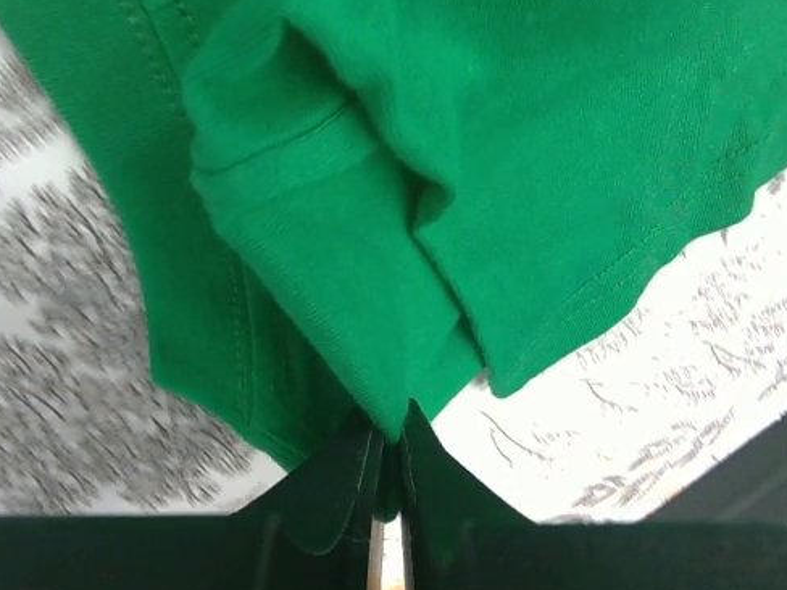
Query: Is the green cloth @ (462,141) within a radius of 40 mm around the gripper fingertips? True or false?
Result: false
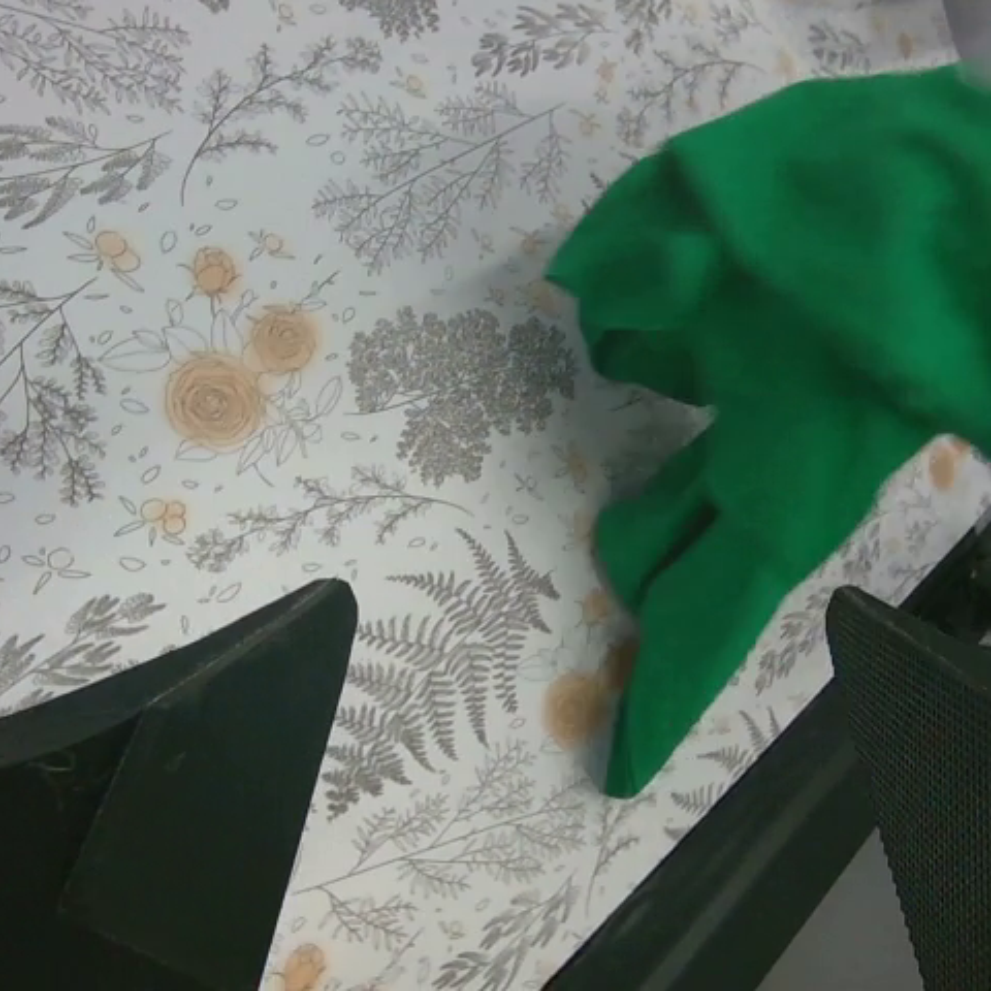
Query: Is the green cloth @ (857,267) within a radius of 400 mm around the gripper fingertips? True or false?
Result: true
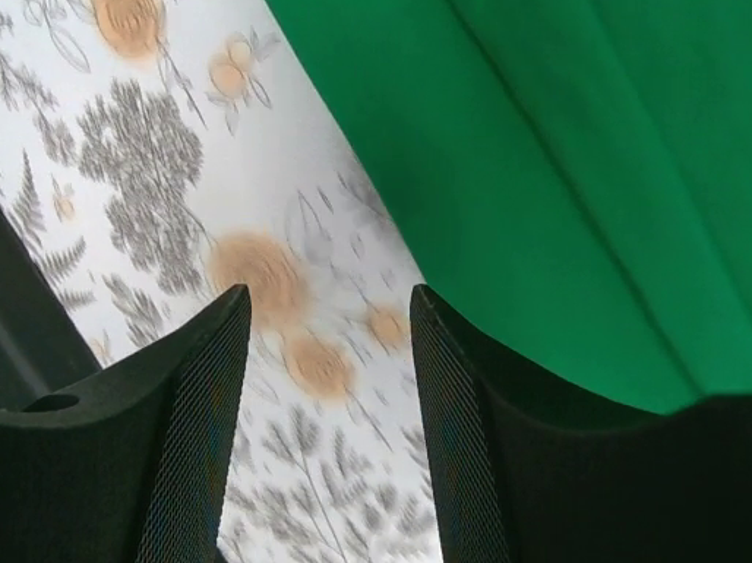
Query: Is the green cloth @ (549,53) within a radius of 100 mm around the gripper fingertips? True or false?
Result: true
